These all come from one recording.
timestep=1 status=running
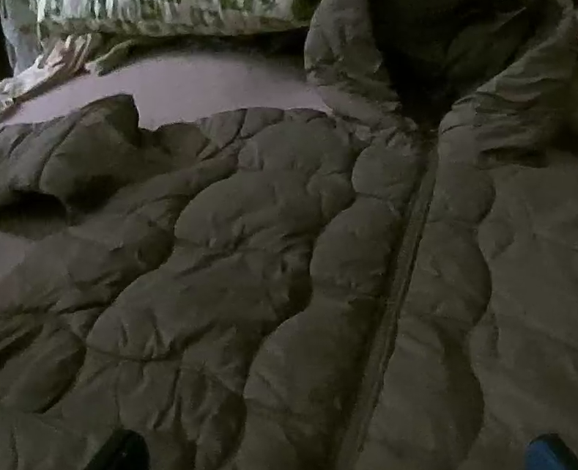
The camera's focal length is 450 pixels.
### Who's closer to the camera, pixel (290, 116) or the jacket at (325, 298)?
jacket at (325, 298)

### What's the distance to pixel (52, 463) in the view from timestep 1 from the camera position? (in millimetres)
174

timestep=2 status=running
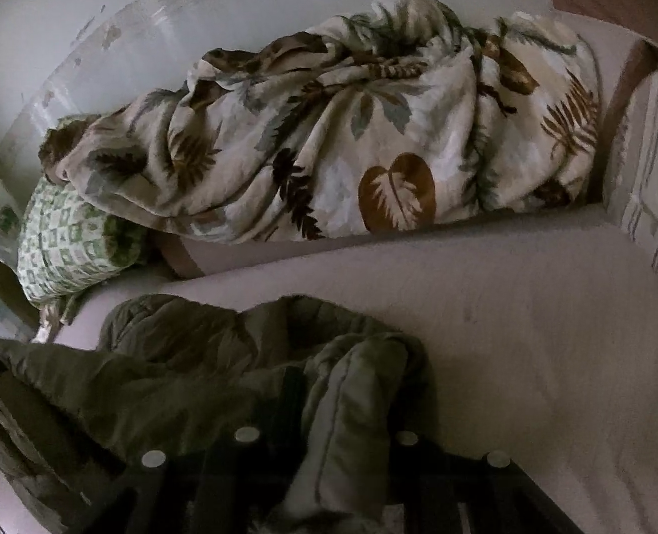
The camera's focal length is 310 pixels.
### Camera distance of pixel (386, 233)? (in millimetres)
486

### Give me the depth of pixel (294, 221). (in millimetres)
464

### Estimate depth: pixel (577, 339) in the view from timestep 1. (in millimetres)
238

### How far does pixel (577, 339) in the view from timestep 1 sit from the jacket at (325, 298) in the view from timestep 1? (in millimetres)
165

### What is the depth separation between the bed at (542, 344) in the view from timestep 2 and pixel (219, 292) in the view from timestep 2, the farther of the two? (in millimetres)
207

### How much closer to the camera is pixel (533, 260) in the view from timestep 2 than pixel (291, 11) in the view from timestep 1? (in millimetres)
124

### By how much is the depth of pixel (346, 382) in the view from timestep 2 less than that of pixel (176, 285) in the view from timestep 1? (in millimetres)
169

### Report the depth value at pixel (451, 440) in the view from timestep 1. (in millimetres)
192

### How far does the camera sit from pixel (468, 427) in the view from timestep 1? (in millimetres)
197

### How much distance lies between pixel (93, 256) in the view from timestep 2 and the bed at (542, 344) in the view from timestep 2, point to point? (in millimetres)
679

